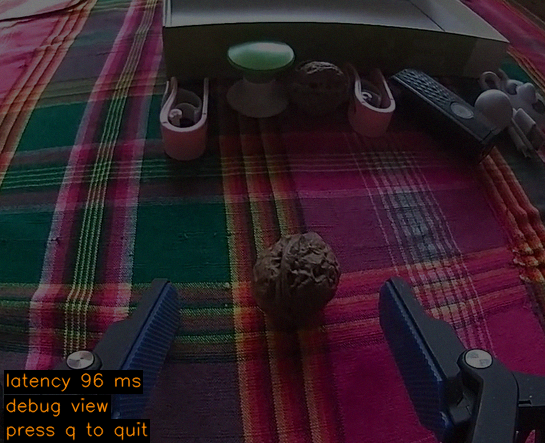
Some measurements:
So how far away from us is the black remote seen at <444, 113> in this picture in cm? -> It's 17.0 cm away.
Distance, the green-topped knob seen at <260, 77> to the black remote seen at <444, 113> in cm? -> About 9.4 cm, straight-line.
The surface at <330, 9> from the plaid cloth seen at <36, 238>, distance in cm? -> 27.7 cm or so.
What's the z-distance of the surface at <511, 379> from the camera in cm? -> 6.4 cm from the camera.
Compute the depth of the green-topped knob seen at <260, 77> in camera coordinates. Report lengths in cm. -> The camera is 16.9 cm from the green-topped knob seen at <260, 77>.
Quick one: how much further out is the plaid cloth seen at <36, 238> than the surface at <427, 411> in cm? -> Close to 6.2 cm.
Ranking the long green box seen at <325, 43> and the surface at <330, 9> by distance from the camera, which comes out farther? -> It's the surface at <330, 9>.
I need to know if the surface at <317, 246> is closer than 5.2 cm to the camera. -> No
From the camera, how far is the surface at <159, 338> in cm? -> It's about 10.0 cm away.
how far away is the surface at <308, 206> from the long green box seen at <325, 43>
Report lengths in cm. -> Best guess: 10.2 cm.
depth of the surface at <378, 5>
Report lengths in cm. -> 29.4 cm from the camera.
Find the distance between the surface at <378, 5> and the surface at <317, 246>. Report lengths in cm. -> About 28.3 cm apart.
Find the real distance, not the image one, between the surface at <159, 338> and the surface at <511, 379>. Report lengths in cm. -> They're about 9.1 cm apart.
